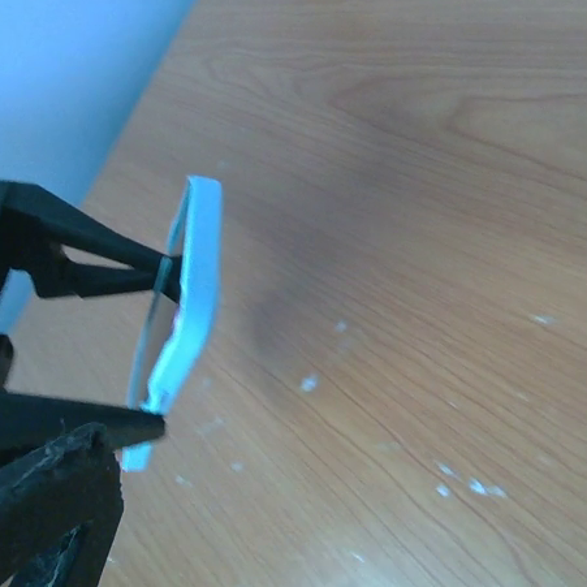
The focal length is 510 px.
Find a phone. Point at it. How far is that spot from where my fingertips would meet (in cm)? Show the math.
Where the fingertips would meet: pixel (364, 445), depth ≈ 9.6 cm
Phone: pixel (158, 384), depth ≈ 18.6 cm
Forward = object depth - fingertip depth = 18.6 - 9.6 = 9.0 cm
Right of the fingertips ≈ -7.4 cm
Down from the fingertips ≈ 0.9 cm
Distance = √(forward² + right² + down²) = √(9.0² + (-7.4)² + 0.9²) = 11.7 cm
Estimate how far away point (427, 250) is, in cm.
27.8
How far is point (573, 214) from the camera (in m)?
0.237
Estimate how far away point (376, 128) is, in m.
0.333
